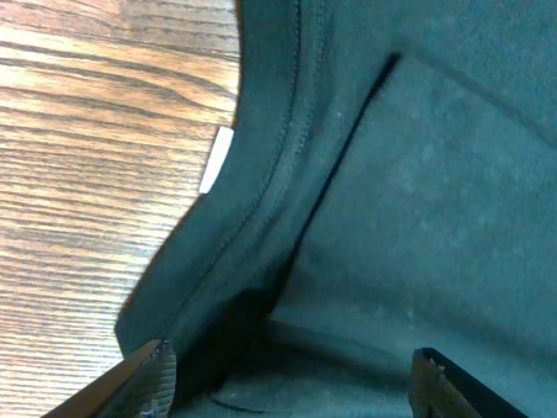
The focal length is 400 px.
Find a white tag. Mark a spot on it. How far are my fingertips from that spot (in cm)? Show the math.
Where the fingertips would meet: at (292, 362), depth ~ 9.5 cm
White tag: at (222, 143), depth ~ 15.0 cm
Ahead = object depth - fingertip depth = 15.0 - 9.5 = 5.5 cm
Right of the fingertips ~ -2.7 cm
Down from the fingertips ~ -6.2 cm
Total distance = sqrt(ahead**2 + right**2 + down**2) = sqrt(5.5**2 + (-2.7)**2 + (-6.2)**2) = 8.7 cm
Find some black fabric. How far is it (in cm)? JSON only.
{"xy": [440, 211], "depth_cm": 16.3}
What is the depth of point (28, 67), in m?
0.14
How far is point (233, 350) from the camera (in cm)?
17.4
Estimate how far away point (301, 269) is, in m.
0.17
